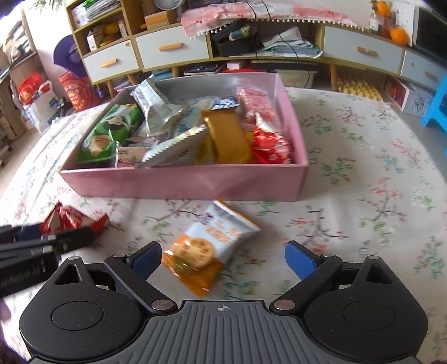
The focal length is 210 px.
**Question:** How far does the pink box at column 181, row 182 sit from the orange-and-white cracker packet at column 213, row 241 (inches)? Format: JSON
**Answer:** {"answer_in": 2.2}

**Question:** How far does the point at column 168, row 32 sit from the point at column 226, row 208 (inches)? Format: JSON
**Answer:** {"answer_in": 39.2}

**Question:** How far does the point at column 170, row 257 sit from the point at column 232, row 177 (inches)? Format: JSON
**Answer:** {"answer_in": 3.1}

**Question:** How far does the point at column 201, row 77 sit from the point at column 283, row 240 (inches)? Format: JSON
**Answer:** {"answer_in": 10.0}

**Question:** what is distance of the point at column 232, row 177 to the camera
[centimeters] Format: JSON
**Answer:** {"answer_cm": 16.2}

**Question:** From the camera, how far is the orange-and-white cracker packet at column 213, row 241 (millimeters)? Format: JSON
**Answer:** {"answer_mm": 151}

